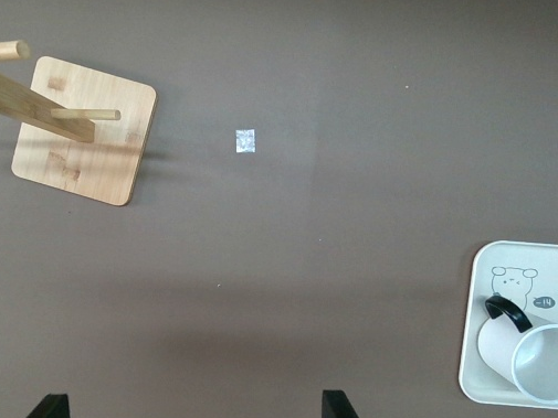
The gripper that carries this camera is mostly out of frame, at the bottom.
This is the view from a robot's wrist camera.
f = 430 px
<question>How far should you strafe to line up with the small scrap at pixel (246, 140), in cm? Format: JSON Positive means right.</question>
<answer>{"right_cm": 3.7}</answer>
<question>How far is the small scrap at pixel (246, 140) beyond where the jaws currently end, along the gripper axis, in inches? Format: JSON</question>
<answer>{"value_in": 16.0}</answer>
